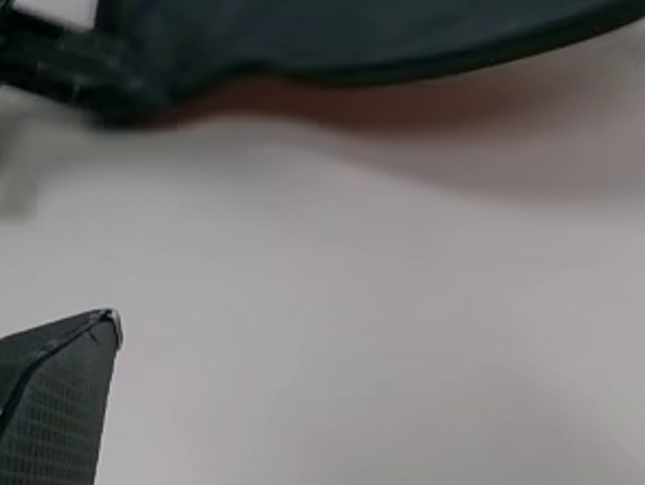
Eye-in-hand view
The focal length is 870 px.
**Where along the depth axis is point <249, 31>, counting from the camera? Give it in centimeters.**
40.4 cm.

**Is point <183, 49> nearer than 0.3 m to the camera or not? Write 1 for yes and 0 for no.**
0

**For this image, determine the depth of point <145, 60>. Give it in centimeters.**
39.9 cm.

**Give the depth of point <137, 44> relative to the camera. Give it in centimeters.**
41.0 cm.

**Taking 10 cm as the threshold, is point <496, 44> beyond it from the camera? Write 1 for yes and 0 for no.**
1

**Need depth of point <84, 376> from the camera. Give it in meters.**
0.092 m.

